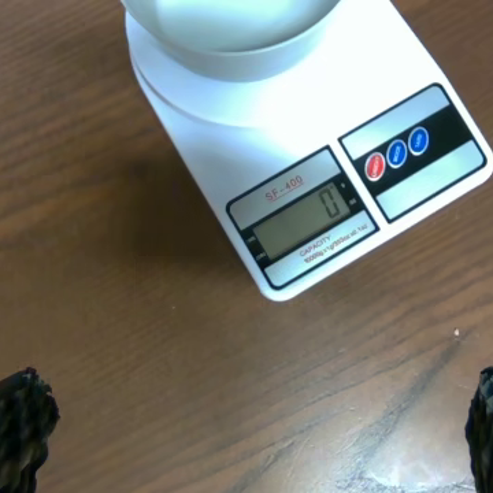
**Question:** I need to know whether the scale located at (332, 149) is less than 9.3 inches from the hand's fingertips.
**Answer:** yes

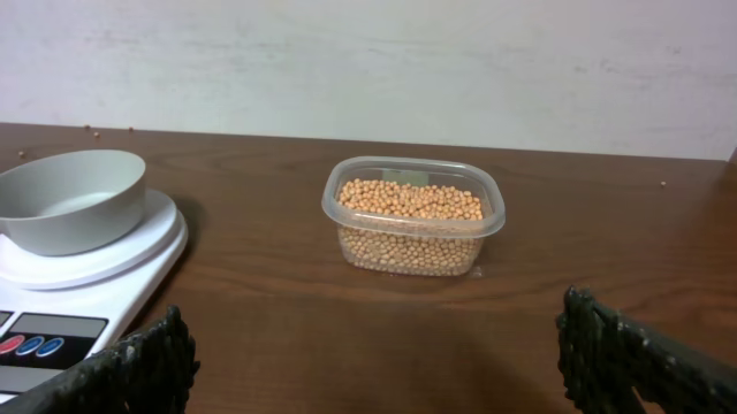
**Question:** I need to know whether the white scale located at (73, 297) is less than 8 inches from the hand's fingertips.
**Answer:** no

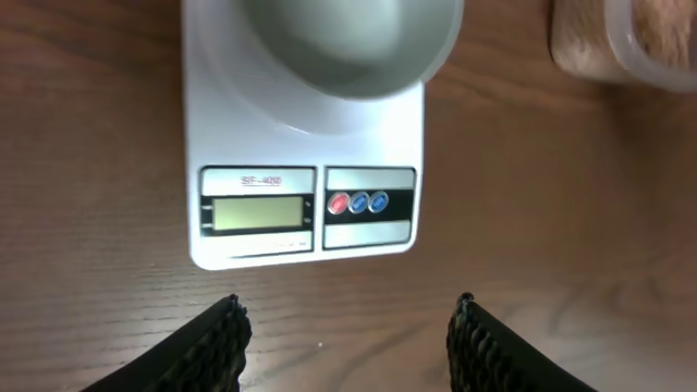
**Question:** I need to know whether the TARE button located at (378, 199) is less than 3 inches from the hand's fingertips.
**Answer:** no

